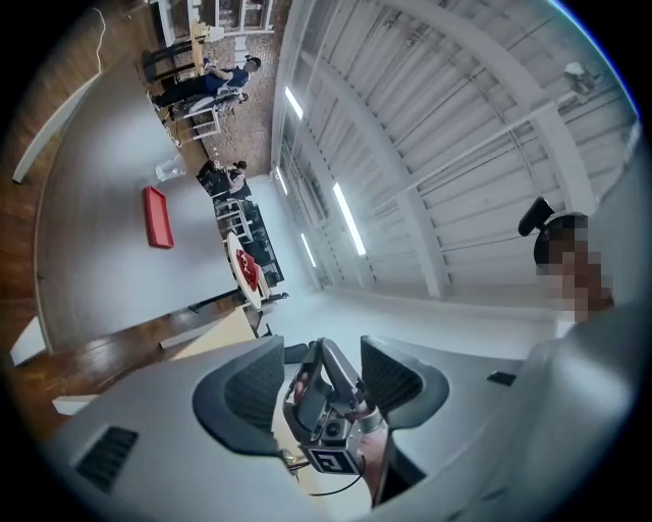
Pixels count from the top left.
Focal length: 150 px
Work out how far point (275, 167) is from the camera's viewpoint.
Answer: About 508.9 cm
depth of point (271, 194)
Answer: About 525.7 cm
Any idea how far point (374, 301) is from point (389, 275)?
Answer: About 62.0 cm
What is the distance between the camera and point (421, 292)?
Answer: About 211.7 cm
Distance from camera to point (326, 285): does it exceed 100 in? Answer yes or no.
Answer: Yes
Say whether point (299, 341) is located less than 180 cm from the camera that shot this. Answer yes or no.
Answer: No
